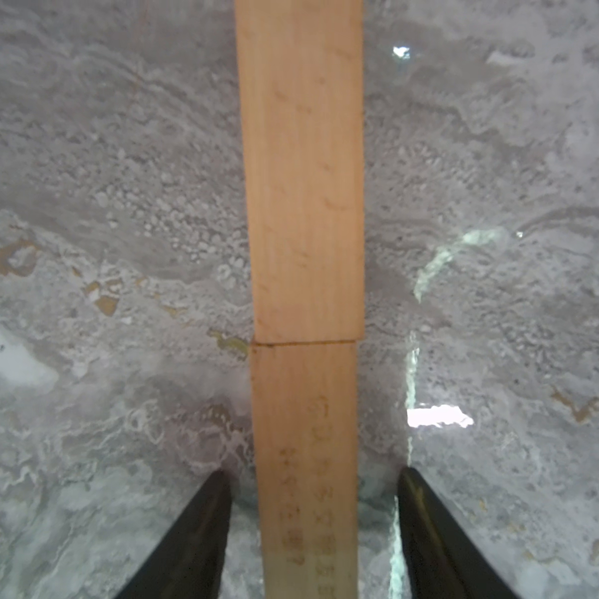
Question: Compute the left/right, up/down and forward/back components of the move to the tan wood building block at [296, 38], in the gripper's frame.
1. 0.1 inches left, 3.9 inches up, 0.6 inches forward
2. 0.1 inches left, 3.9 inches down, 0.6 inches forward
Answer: 1.

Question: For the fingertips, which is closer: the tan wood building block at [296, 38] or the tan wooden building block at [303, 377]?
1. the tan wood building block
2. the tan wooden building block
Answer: 2.

